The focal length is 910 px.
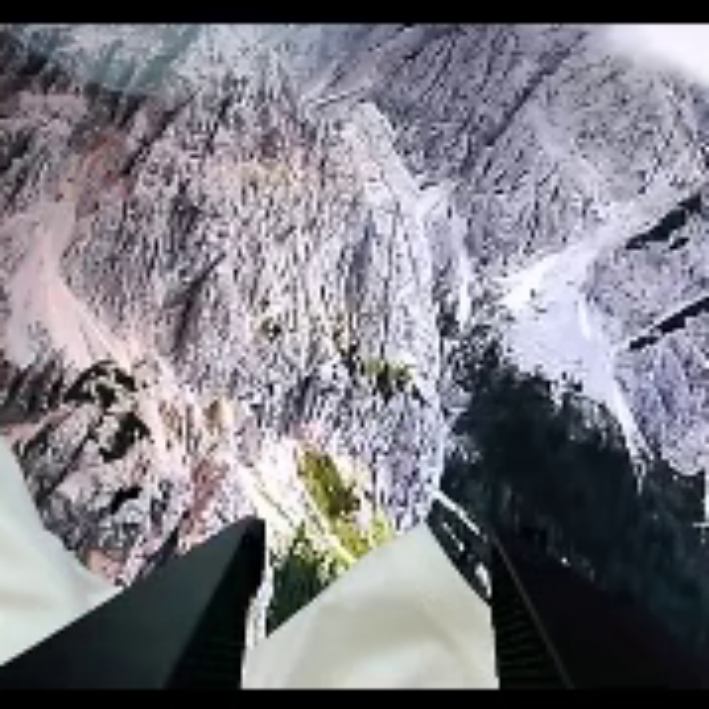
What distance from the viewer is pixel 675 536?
17.31 inches

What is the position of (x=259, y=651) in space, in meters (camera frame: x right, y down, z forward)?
(-0.048, 0.150, 0.452)

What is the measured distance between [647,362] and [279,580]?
0.21 m

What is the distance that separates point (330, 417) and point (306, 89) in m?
0.18

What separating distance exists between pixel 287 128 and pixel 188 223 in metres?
0.08

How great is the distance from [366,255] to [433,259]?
36mm

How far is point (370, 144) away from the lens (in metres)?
0.50

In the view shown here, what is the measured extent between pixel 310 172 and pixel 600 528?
239 millimetres

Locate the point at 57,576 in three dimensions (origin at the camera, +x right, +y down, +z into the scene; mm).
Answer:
(-157, 117, 467)

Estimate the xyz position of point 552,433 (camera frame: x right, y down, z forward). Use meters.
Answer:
(0.098, 0.040, 0.457)

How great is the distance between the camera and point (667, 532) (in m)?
0.44

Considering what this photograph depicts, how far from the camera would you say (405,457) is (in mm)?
465

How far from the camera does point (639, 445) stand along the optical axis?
45.1cm

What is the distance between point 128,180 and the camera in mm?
515

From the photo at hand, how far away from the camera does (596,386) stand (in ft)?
1.51

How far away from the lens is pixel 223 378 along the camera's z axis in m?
0.48

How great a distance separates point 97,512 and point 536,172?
0.965 feet

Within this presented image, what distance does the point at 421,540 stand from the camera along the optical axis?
1.484 ft
